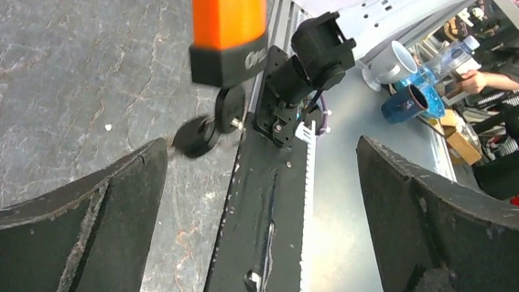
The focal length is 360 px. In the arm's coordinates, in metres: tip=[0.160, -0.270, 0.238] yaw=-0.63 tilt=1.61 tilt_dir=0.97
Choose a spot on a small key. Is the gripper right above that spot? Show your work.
Small key: pixel (231, 100)
Spot straight below the gripper: (98, 279)
Gap right in the image: about -0.016 m, ignoring height (the point only appears right of the landing spot because of the viewpoint)
Gap up in the image: about 0.020 m
Image right, in the arm's axes = (cos(yaw), sin(yaw)) = (cos(-0.63), sin(-0.63)) = (0.808, -0.589)
Image up, in the arm's axes = (-sin(yaw), cos(yaw)) = (0.589, 0.808)
Move = gap right * image right + gap up * image up = -0.016 * (0.808, -0.589) + 0.020 * (0.589, 0.808) = (-0.001, 0.026) m
New position = tip + move = (0.160, -0.270) + (-0.001, 0.026) = (0.159, -0.244) m
Distance to move = sqrt((-0.001)^2 + 0.026^2) = 0.026 m
Lined up (within 0.02 m)? 0.026 >= 0.02, so no
